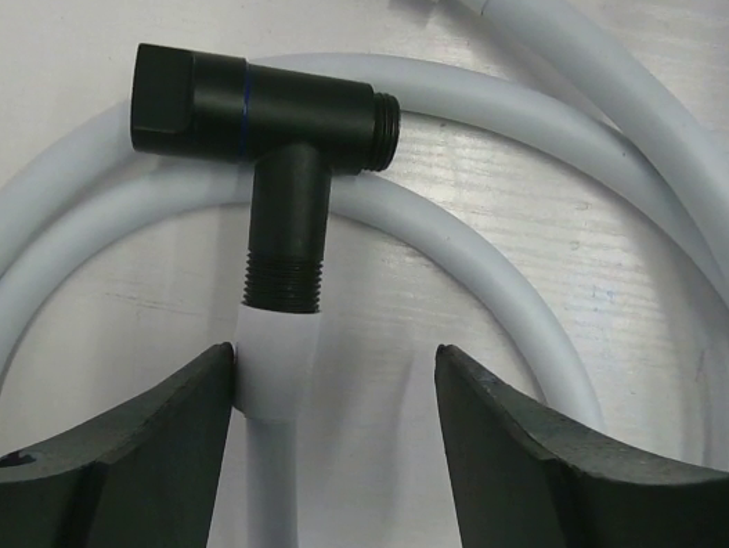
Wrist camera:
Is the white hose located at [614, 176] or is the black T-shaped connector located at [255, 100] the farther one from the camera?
The white hose
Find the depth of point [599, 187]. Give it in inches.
6.6 in
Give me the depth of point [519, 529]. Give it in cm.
7.8 cm
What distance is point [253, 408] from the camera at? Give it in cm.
14.0 cm
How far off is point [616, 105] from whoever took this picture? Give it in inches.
6.0 in
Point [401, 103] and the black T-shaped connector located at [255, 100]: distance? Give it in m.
0.049 m
